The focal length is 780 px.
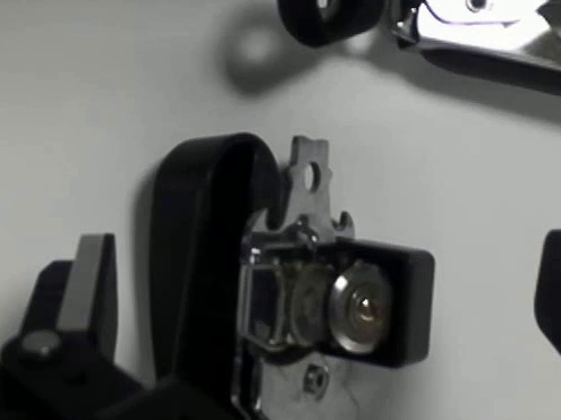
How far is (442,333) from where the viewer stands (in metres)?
0.21

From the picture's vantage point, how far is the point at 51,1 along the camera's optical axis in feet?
0.60

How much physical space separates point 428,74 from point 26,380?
138mm

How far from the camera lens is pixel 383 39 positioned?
202 mm

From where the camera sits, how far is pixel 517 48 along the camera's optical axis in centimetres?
19.0

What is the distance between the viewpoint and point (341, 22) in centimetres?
17.2

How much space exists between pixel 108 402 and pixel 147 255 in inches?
3.69

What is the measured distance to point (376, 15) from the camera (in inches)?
6.99

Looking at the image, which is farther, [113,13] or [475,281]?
[475,281]

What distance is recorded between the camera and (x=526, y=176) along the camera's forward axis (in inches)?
8.33

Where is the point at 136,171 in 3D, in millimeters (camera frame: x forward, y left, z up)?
(190, 36, 10)

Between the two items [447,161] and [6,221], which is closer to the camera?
[6,221]

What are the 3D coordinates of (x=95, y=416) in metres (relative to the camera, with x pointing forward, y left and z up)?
(0.094, 0.023, -0.025)

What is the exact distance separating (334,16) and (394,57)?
0.04 m

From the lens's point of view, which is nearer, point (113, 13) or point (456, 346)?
point (113, 13)

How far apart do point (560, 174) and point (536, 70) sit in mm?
34

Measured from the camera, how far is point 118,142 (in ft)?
0.62

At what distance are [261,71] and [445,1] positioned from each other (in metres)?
0.05

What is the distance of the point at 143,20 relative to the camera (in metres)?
0.19

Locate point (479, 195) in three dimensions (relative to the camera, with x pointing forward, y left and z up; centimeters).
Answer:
(20.9, -5.1, 0.4)
